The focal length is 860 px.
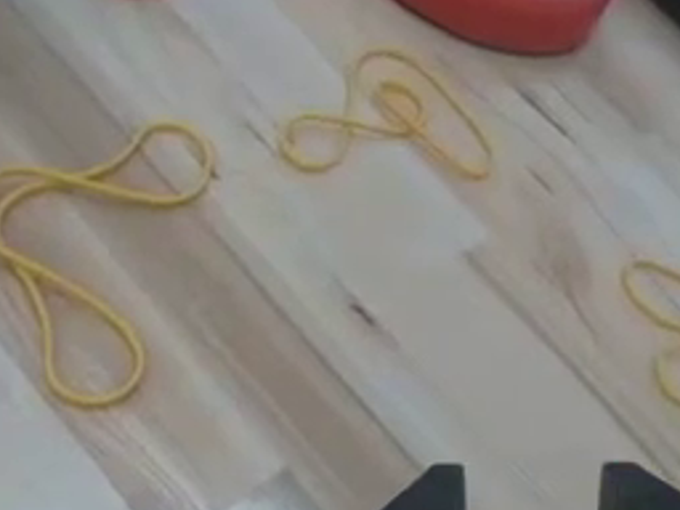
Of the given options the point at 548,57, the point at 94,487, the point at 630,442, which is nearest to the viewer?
the point at 94,487

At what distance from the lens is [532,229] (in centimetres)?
35.6

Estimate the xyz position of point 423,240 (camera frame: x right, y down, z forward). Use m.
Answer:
(0.033, -0.005, 0.333)

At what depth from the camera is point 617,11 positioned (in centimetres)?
47.7

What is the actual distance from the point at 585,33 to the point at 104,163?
0.815ft

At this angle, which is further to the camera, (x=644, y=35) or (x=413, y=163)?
(x=644, y=35)

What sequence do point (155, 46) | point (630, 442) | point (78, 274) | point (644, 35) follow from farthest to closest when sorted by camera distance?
point (644, 35)
point (155, 46)
point (630, 442)
point (78, 274)

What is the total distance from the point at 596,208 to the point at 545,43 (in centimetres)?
9.3

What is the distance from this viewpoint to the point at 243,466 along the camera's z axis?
0.845ft

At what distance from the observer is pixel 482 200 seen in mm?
356

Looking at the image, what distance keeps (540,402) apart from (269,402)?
0.099m

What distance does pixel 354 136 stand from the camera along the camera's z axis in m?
0.355

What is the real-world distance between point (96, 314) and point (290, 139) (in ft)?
0.354

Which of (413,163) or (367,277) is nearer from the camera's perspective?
(367,277)

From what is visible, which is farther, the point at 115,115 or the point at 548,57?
the point at 548,57

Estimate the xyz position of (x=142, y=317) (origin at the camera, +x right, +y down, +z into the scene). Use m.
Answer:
(-0.060, 0.020, 0.278)

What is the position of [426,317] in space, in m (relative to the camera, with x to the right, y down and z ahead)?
(0.032, 0.023, 0.311)

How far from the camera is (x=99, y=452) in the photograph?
0.248m

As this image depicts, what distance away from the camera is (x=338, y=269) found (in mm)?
313

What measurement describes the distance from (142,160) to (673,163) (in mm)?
251

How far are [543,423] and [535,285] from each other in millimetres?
62

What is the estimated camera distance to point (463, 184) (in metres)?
0.359

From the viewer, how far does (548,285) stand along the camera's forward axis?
0.340 metres
